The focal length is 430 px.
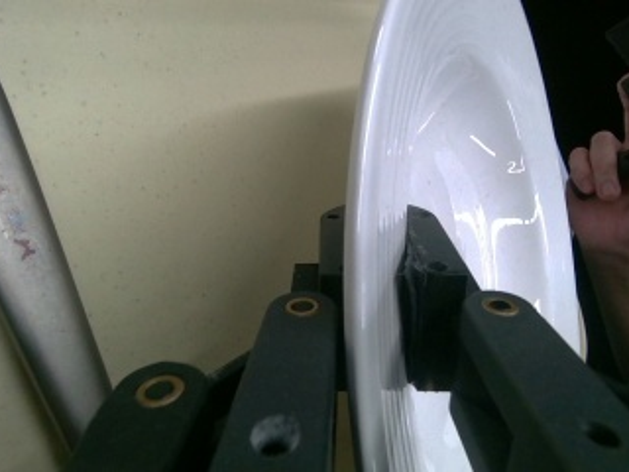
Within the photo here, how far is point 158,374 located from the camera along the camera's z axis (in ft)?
0.205

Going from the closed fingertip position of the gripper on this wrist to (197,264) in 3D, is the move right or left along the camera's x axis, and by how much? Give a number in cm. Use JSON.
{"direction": "left", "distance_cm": 4.1}

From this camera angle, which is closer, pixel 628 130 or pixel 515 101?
pixel 515 101

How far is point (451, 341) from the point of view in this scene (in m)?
0.080

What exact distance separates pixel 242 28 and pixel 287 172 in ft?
0.151

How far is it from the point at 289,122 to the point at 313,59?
0.034 meters

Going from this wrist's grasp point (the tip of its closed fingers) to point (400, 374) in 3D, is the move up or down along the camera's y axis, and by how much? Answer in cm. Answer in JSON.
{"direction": "down", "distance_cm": 2.5}

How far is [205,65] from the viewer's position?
117 millimetres

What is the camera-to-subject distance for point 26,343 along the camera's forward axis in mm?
72

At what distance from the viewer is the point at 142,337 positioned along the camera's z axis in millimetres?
87

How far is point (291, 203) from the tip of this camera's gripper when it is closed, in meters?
0.030

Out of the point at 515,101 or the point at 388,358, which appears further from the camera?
the point at 515,101

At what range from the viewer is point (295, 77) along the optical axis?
0.476ft

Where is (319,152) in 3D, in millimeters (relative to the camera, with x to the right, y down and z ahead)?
(2, -28, 145)

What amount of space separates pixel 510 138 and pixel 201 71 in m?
0.139

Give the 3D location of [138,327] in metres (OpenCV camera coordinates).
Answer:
(-0.035, 0.018, 0.087)

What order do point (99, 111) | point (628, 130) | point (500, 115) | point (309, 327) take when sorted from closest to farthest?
point (309, 327), point (99, 111), point (500, 115), point (628, 130)

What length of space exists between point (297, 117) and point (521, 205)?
0.120 metres

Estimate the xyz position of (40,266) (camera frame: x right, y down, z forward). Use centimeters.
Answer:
(-4.8, 0.5, 7.6)

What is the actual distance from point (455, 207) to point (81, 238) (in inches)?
5.72

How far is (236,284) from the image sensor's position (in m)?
0.107

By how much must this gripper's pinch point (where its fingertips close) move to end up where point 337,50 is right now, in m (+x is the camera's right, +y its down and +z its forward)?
(-0.005, -0.076, 0.058)

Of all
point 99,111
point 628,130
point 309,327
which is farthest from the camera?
point 628,130

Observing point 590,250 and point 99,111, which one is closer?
point 99,111

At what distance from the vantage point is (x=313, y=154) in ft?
0.467

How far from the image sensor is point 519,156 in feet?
0.630
